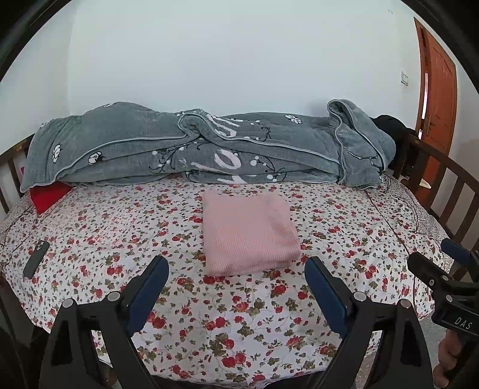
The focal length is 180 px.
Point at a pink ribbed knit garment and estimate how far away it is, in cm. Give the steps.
Position in the image: (250, 234)
Opposite edges: (203, 233), (295, 228)
Apparent size = sqrt((295 - 203)^2 + (233 - 228)^2) = 92 px
Actual size ≈ 19.5 cm
Depth = focal length * actual size / apparent size = 180 * 19.5 / 92 = 38.2 cm
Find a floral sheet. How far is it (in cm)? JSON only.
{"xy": [248, 330], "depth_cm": 26.1}
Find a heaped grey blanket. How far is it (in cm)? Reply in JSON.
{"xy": [119, 143], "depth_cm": 53.1}
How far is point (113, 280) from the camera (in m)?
0.303
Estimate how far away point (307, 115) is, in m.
0.858
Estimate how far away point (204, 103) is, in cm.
80.6
